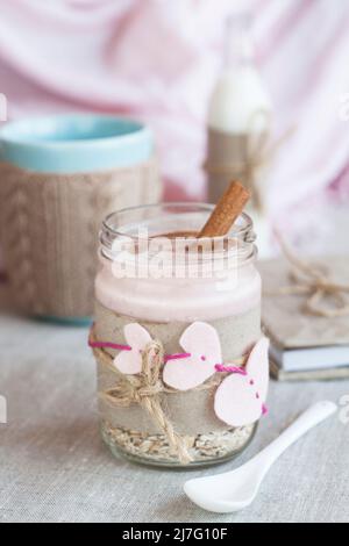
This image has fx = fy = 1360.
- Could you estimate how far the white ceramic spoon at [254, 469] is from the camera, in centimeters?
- I'd estimate 60.9 cm.
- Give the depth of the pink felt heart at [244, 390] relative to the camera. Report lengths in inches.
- Looks like 23.9 in.
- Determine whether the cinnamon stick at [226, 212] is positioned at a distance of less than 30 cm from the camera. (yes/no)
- No.
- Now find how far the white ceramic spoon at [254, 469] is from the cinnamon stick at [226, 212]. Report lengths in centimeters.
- They're about 11.7 cm apart.
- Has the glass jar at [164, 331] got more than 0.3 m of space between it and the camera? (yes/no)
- Yes.
